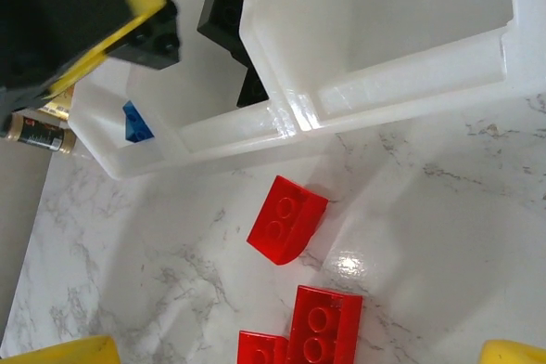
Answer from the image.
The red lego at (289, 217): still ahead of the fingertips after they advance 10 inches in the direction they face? No.
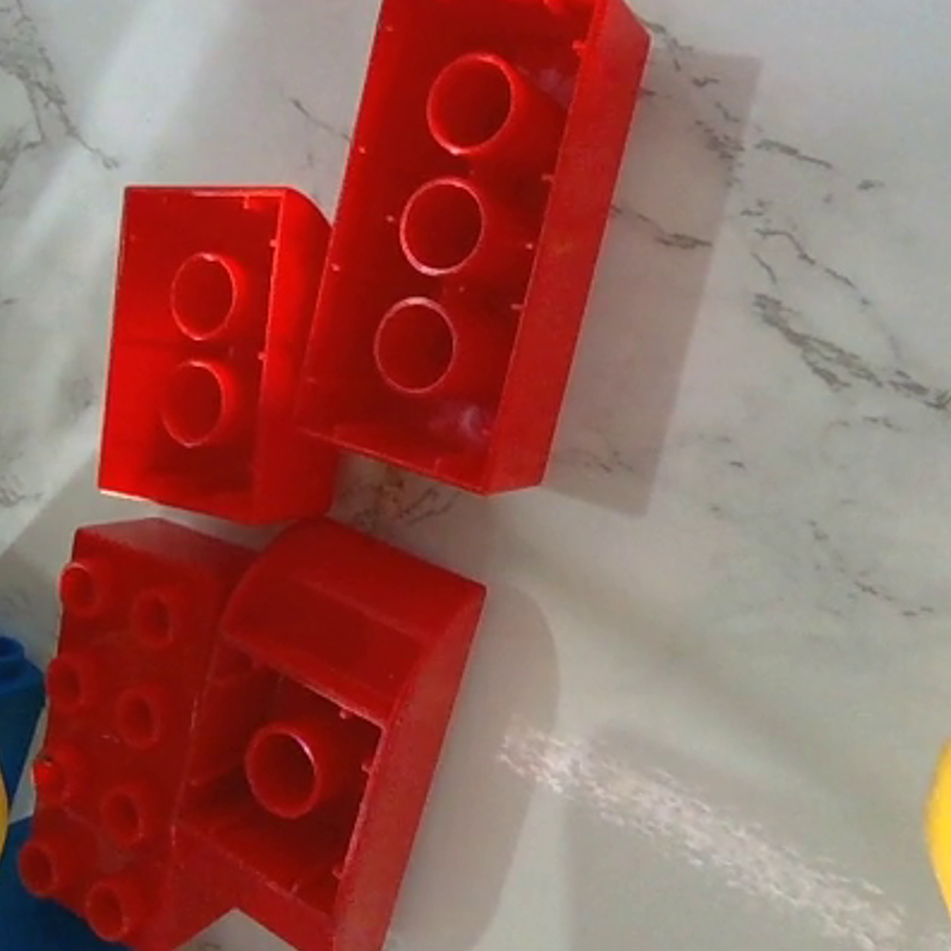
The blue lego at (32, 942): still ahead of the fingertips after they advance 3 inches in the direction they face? No.
